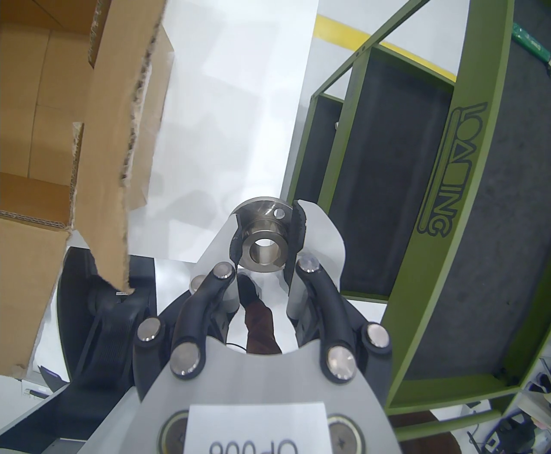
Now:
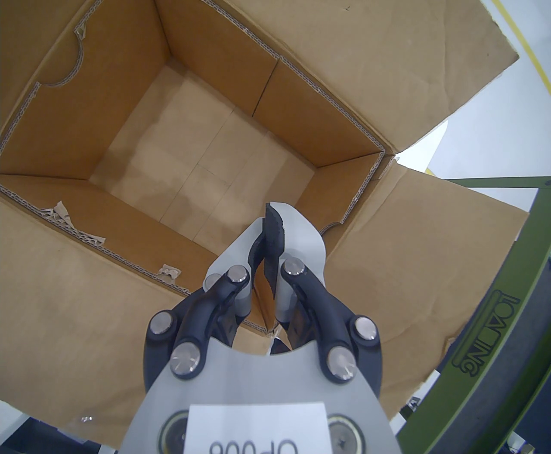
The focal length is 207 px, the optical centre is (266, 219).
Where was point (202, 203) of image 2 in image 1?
[46, 145]
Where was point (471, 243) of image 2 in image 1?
out of view
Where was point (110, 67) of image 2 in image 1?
out of view
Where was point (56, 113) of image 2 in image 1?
out of view
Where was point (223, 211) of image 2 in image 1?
[68, 144]
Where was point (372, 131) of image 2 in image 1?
out of view
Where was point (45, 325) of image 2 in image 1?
out of view
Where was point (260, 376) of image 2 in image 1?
on the gripper
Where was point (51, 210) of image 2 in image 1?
out of view
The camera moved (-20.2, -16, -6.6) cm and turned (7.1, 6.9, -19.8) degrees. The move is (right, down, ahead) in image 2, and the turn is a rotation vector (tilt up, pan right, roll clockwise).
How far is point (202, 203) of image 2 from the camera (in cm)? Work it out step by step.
Same point in image 1: (46, 145)
Lens distortion: too large to triangulate
Depth by eye ≈ 32.9 cm
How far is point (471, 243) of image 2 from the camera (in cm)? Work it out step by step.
Same point in image 1: out of view, so can't triangulate
Depth by eye ≈ 16.7 cm
